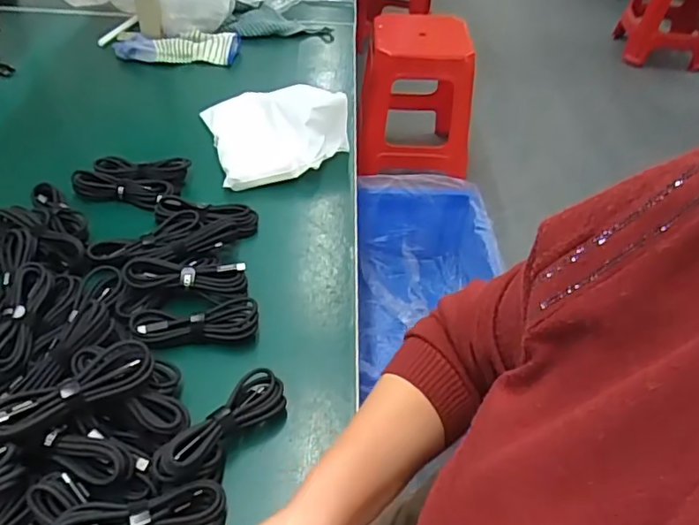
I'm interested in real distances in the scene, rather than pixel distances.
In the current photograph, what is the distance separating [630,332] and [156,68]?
2.747 ft

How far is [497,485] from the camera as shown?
0.242m

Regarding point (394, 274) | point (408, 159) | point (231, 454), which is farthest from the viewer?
point (408, 159)

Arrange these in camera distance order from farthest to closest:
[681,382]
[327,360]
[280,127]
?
[280,127], [327,360], [681,382]

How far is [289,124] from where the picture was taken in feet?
2.216

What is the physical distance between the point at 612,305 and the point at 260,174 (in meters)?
0.488

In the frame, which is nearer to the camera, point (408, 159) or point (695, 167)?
point (695, 167)

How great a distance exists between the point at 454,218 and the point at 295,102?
1.022 meters

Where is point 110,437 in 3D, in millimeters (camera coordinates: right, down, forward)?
(-177, 130, 409)

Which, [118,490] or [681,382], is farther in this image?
[118,490]

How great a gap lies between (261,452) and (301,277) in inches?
7.45

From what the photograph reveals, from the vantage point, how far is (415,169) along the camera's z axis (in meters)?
1.892

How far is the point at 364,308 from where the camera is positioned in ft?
4.905

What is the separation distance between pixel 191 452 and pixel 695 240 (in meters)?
0.331

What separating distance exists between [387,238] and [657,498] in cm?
143.8

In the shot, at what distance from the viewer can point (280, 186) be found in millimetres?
669

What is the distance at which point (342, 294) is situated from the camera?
54.7 cm

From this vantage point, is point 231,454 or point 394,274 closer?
point 231,454

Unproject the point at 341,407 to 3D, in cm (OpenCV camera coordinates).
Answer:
(-0.7, 12.1, 46.0)

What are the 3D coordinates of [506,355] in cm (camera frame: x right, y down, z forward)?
(10.0, 5.9, 35.1)

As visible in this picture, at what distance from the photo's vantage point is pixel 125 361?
0.417 metres

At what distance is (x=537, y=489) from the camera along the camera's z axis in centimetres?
22.9

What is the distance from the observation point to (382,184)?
1507 millimetres
